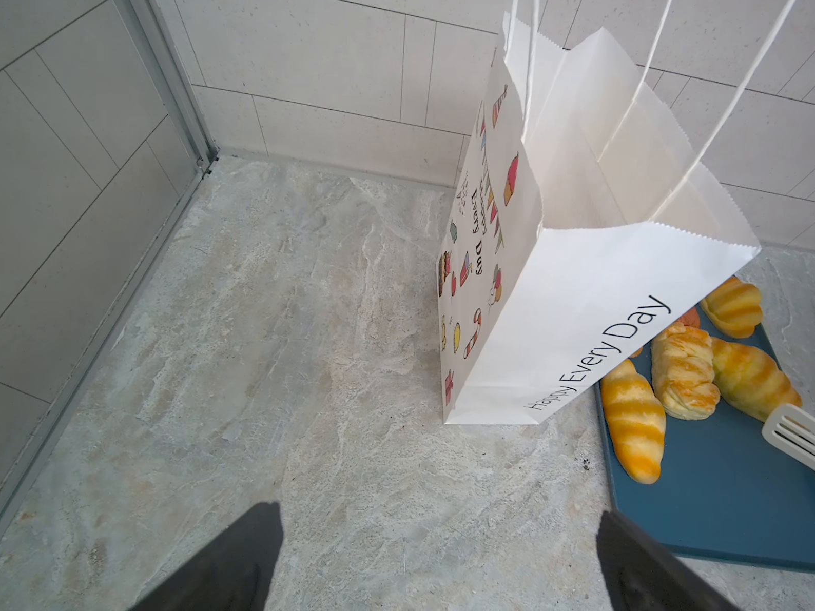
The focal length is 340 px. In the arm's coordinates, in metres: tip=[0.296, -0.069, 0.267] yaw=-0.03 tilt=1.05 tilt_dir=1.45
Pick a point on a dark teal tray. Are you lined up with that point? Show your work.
Dark teal tray: at (737, 517)
Going straight down, the gripper lands at: (391, 551)
Error right in the picture ≈ 0.368 m
Error up in the picture ≈ 0.026 m
Picture right, in the arm's axes = (cos(yaw), sin(yaw)) = (cos(-0.03), sin(-0.03)) = (1.000, -0.030)
Picture up, in the arm's axes = (-sin(yaw), cos(yaw)) = (0.030, 1.000)
Move = error right × picture right + error up × picture up = 0.368 × (1.000, -0.030) + 0.026 × (0.030, 1.000) = (0.369, 0.015) m
New position = tip + move = (0.296, -0.069) + (0.369, 0.015) = (0.665, -0.054) m
Length of the move = √(0.369² + 0.015²) = 0.369 m
Lined up (within 0.02 m)? 0.369 ≥ 0.02, so no
